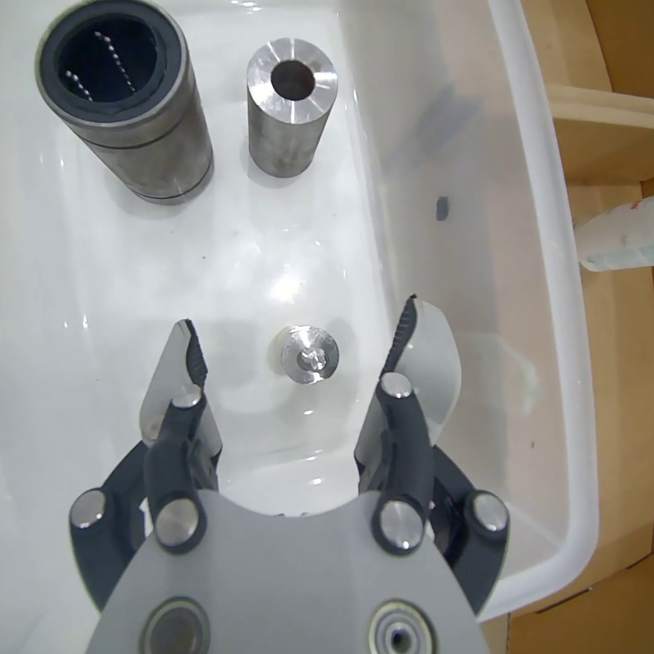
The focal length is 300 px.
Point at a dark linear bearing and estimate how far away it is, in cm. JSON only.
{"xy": [122, 120], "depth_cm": 9.4}
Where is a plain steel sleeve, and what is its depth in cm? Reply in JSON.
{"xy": [288, 112], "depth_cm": 12.0}
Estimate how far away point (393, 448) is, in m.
0.072
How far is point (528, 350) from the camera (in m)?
0.096
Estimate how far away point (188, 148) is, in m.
0.126
